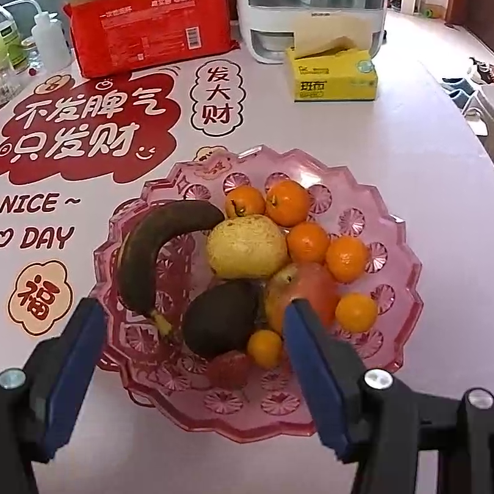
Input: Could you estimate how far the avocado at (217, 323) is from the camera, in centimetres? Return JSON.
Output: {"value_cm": 28.0}
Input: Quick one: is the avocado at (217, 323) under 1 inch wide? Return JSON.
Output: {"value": false}
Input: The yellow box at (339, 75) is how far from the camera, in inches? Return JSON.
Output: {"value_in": 19.4}
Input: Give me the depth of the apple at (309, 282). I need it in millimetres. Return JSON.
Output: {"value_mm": 285}
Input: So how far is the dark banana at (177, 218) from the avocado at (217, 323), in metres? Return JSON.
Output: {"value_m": 0.105}
